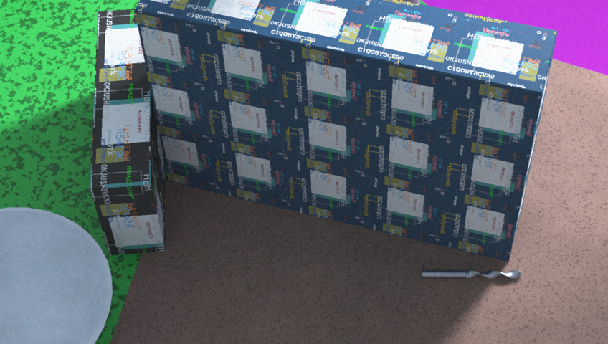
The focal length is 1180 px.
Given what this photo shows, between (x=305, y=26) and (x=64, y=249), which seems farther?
(x=64, y=249)

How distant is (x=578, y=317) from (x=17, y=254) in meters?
0.41

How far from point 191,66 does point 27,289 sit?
0.21 meters

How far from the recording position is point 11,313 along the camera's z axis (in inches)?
33.65

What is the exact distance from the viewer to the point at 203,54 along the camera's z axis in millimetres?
792

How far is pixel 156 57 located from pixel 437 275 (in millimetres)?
257

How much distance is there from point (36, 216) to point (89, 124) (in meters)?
0.13

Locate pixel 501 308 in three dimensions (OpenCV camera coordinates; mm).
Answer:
(142, 98, 851)

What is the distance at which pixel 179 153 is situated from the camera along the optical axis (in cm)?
89.3

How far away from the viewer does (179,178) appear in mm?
920

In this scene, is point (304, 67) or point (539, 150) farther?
point (539, 150)

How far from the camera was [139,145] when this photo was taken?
33.08 inches

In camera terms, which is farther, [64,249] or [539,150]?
[539,150]

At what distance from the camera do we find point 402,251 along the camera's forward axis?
34.76 inches

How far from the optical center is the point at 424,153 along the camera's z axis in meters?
0.80

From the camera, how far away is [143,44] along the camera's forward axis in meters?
0.80

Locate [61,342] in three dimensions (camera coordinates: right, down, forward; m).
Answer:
(-0.172, 0.121, 0.838)

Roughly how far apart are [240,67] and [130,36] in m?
0.15

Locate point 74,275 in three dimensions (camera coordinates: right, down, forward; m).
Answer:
(-0.167, 0.075, 0.859)

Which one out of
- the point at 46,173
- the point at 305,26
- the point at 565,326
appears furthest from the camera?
the point at 46,173

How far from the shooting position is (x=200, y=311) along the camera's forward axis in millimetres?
856

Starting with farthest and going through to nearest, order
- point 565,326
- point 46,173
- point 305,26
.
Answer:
point 46,173 > point 565,326 > point 305,26

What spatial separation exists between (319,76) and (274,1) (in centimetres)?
5.8
